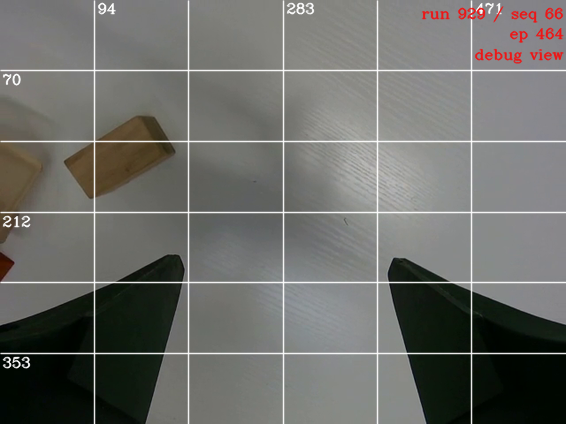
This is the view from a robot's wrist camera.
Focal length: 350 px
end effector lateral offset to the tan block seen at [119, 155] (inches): left: 4
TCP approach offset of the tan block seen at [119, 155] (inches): 4
